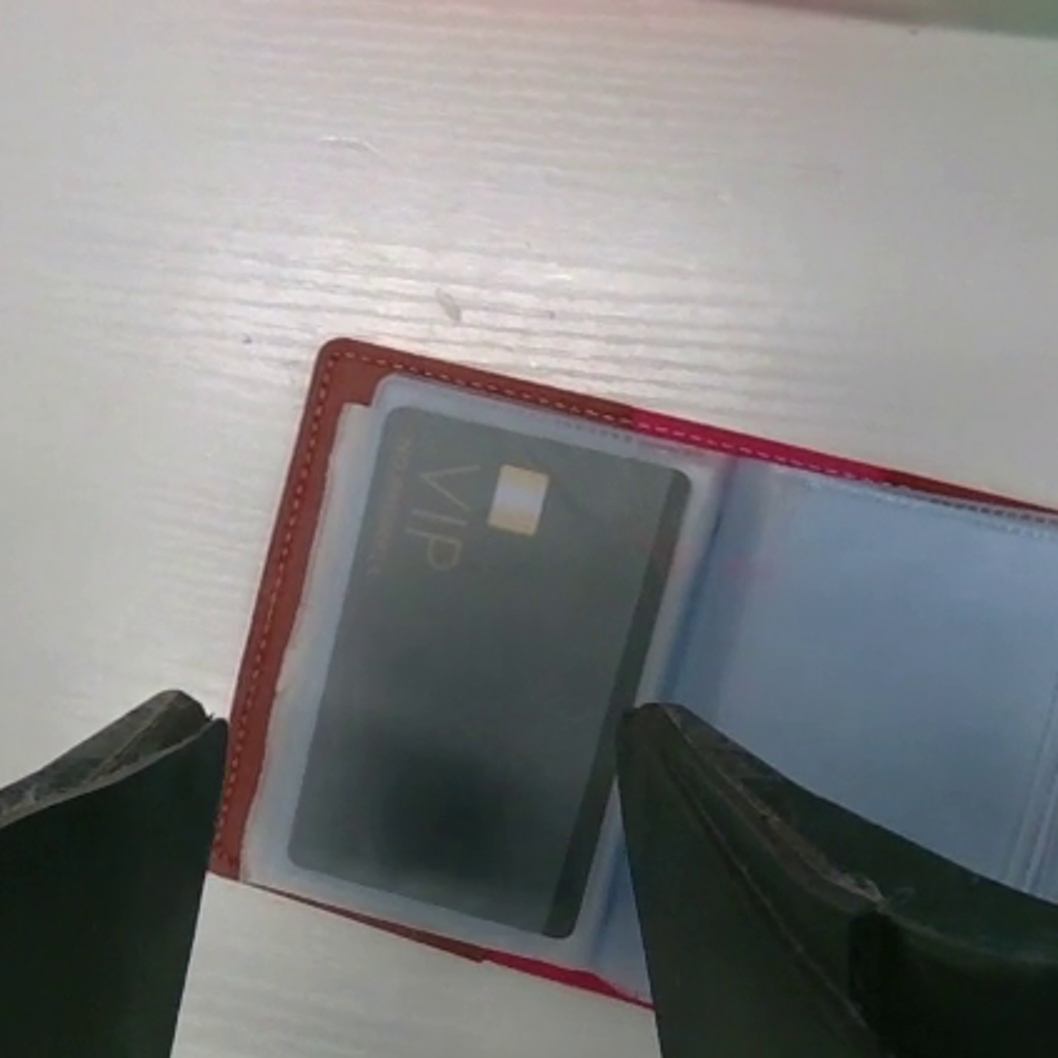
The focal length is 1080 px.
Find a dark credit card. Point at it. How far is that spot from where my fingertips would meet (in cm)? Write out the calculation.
Where the fingertips would meet: at (416, 728), depth ≈ 14.9 cm
Dark credit card: at (518, 526), depth ≈ 19.1 cm
Ahead = object depth − fingertip depth = 19.1 − 14.9 = 4.2 cm
Right of the fingertips ≈ 1.7 cm
Down from the fingertips ≈ -3.0 cm
Straight-line distance = √(ahead² + right² + down²) = √(4.2² + 1.7² + (-3.0)²) = 5.4 cm
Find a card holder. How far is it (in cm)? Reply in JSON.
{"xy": [946, 639], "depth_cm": 17.8}
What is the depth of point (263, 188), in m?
0.200
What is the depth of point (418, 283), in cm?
19.6
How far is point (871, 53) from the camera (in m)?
0.181
